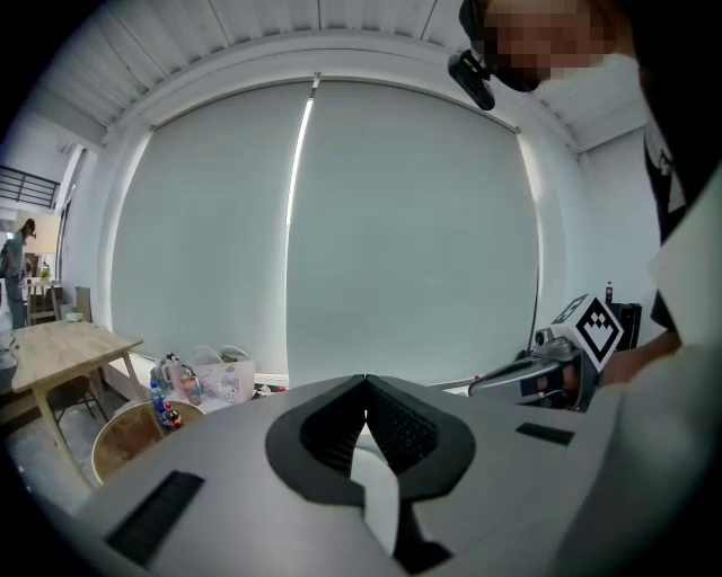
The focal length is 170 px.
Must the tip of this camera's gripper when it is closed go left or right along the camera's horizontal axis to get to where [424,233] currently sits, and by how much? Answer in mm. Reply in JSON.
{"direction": "right", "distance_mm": 314}

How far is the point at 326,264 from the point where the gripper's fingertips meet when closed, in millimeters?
734

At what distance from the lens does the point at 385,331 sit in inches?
33.28

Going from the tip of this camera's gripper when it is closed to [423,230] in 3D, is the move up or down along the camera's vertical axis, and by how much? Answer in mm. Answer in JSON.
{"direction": "up", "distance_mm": 368}

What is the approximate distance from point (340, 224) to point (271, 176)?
1.705 feet

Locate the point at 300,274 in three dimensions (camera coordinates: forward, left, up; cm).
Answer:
(78.8, 29.8, 7.8)

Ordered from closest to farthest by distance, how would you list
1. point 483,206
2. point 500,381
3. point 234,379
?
point 500,381
point 234,379
point 483,206

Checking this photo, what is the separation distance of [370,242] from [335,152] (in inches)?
21.55

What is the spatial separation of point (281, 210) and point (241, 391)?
40.33 inches

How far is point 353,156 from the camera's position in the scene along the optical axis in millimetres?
780

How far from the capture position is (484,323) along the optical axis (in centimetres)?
90.9

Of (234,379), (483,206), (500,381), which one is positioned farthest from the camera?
(483,206)

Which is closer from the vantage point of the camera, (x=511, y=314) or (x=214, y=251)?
(x=214, y=251)

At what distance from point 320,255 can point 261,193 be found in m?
0.52

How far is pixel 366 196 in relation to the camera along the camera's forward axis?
800 mm

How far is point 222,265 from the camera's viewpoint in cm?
80.4

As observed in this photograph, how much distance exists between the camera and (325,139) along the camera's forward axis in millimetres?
759

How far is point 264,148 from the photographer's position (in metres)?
0.76

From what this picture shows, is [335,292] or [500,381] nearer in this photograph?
[500,381]

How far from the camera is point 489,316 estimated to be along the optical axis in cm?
90.9

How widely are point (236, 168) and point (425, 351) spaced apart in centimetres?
154.1

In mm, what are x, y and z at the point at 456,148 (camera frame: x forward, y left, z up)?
(833, -604, 925)

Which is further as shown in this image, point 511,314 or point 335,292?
point 511,314

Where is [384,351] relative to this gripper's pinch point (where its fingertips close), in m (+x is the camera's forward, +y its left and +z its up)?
(0.741, -0.101, -0.260)

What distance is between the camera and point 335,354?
2.712 ft

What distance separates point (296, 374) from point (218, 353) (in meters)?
0.54

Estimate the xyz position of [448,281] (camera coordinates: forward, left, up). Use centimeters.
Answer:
(86.6, -46.1, 5.1)
